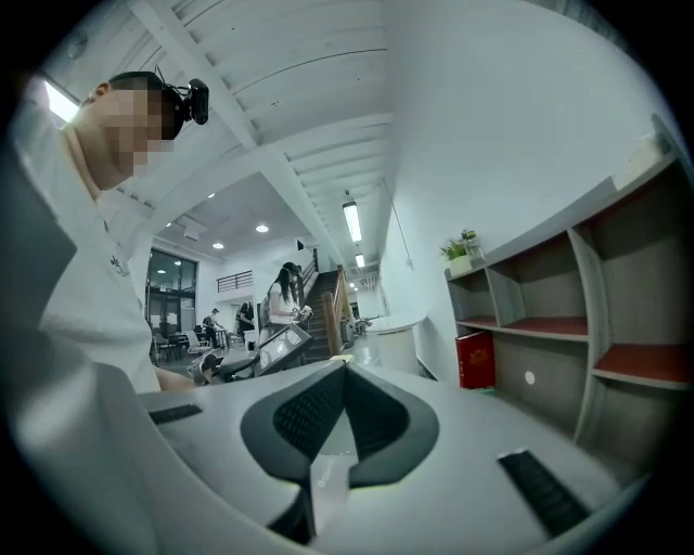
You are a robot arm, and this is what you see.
range to pixel (273, 361) (inches) = 10.1
estimated 3D distance, pixel (273, 361) to pixel (429, 221) (inches) = 46.4
range to pixel (462, 236) (inches) = 23.2
spatial distance pixel (486, 186) to pixel (462, 236) (inches) = 8.6
